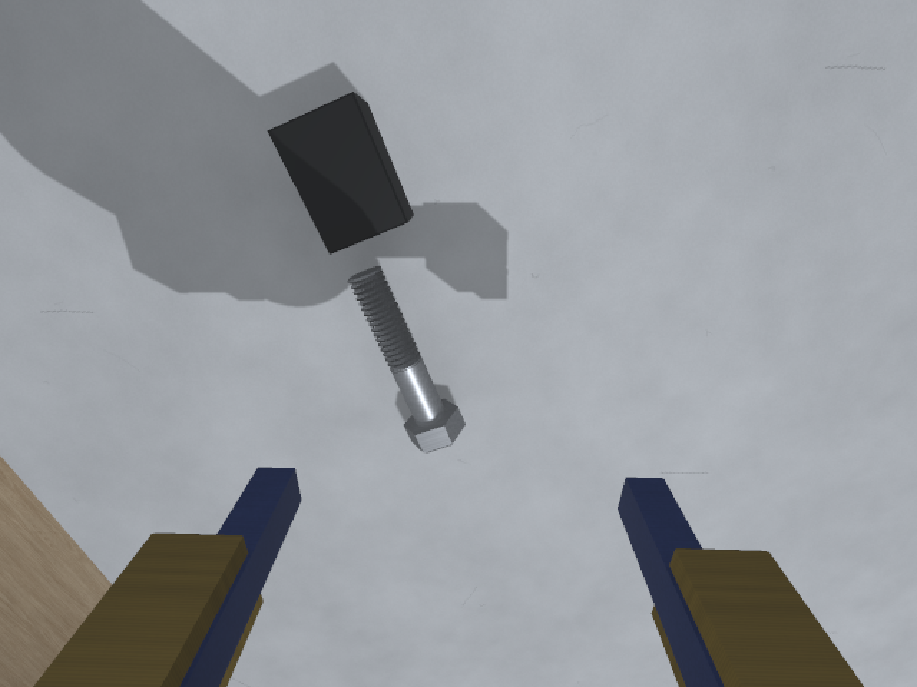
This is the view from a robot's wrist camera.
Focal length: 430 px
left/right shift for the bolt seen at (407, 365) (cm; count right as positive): -2.4
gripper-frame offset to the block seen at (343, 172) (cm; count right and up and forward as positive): (-4.2, 8.2, 6.6)
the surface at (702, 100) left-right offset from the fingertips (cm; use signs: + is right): 9.5
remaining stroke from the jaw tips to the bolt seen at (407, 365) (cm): 7.0
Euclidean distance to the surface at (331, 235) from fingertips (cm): 10.0
